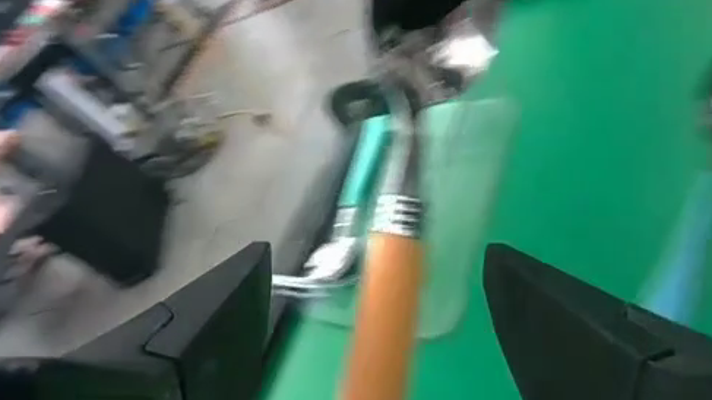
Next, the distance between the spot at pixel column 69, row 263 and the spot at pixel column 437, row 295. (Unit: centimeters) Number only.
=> 303.8
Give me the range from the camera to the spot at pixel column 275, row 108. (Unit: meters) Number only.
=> 2.671
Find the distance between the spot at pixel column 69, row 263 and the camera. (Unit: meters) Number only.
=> 2.779
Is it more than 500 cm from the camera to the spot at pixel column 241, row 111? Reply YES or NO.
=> NO
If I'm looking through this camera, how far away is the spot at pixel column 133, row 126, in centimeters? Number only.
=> 342.4
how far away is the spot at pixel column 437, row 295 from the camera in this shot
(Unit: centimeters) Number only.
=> 34.1
